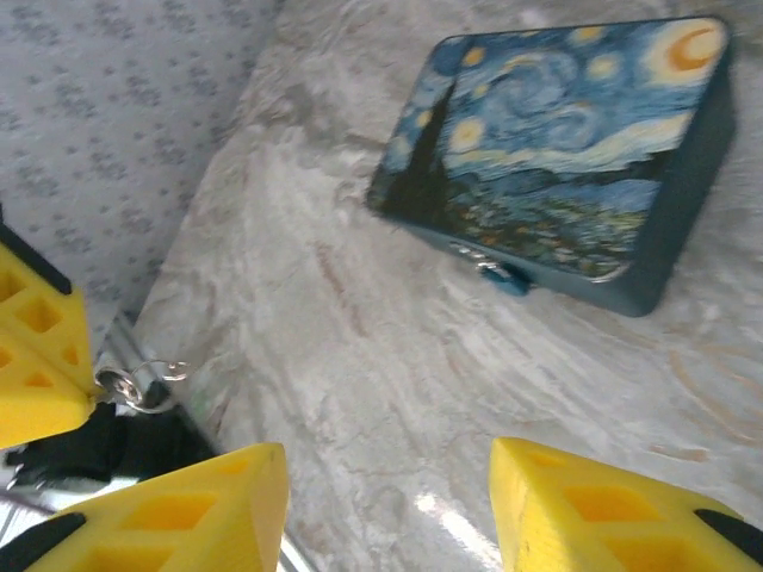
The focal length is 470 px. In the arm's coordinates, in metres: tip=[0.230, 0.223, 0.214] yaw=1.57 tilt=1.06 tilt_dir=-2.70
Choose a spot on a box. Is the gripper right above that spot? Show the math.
Box: at (559, 143)
Where the gripper would land: (629, 487)
Error right in the image ~ 0.021 m (as if seen from straight overhead; perspective puts the point's pixel left of the landing spot)
Error up in the image ~ 0.153 m
Image right, in the arm's axes = (cos(yaw), sin(yaw)) = (cos(1.57), sin(1.57)) = (0.001, 1.000)
Image up, in the arm's axes = (-sin(yaw), cos(yaw)) = (-1.000, 0.001)
Move = error right * image right + error up * image up = 0.021 * (0.001, 1.000) + 0.153 * (-1.000, 0.001) = (-0.153, 0.021) m
New position = tip + move = (0.230, 0.223) + (-0.153, 0.021) = (0.077, 0.244) m
Length of the move = sqrt((-0.153)**2 + 0.021**2) = 0.154 m
Lined up (within 0.02 m)? 0.154 >= 0.02, so no
